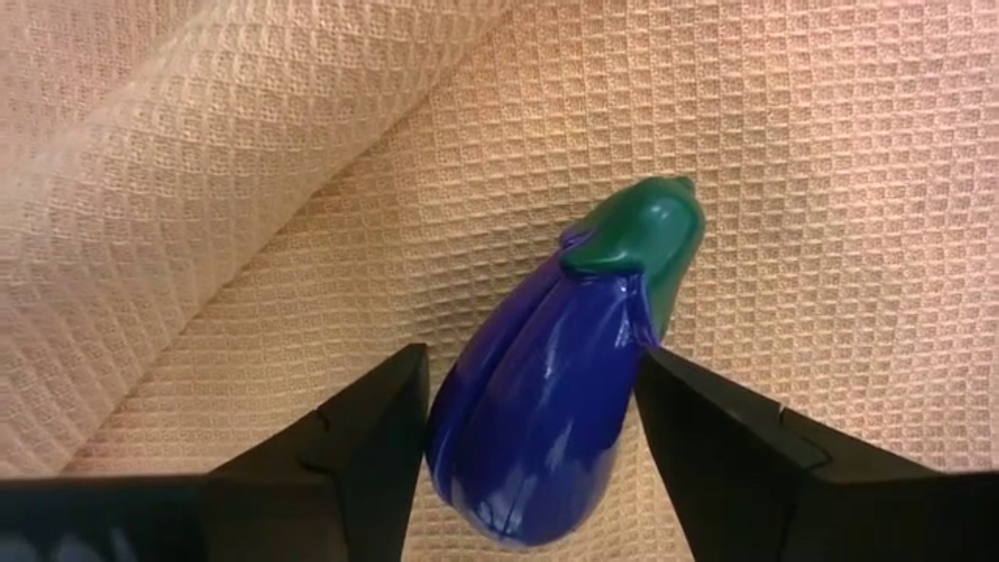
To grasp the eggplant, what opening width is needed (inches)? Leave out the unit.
1.1
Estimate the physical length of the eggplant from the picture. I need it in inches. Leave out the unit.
2.6
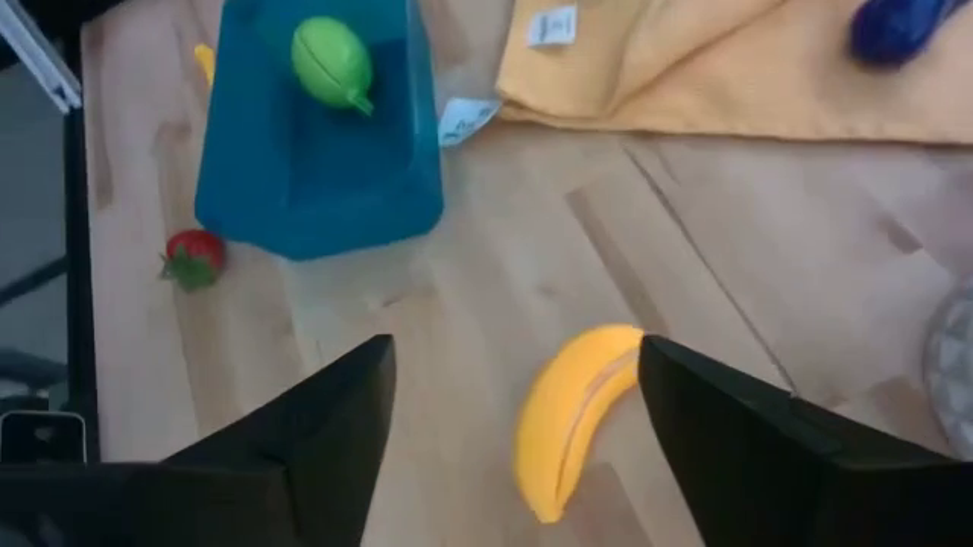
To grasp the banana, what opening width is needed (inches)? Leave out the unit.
1.3
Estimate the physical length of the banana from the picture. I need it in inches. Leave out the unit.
3.3
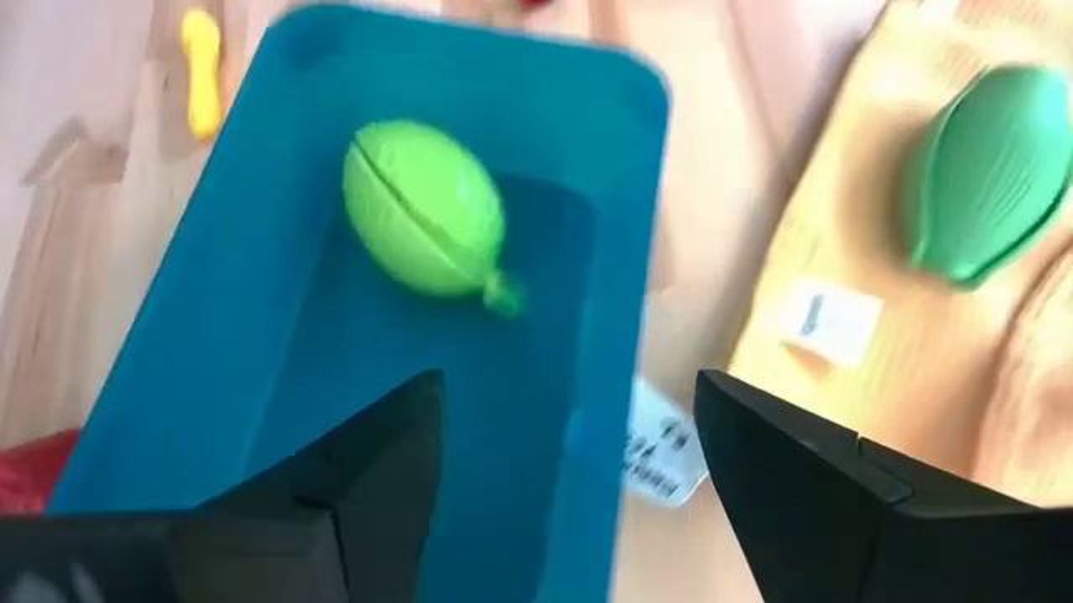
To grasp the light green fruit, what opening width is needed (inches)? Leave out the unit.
2.0
